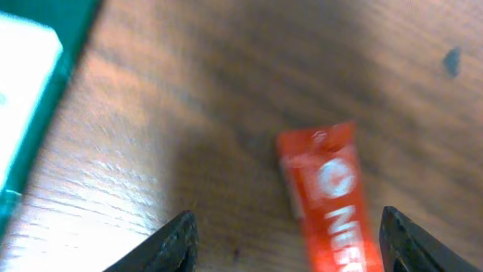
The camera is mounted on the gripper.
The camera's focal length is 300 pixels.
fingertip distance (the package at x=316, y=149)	44 mm
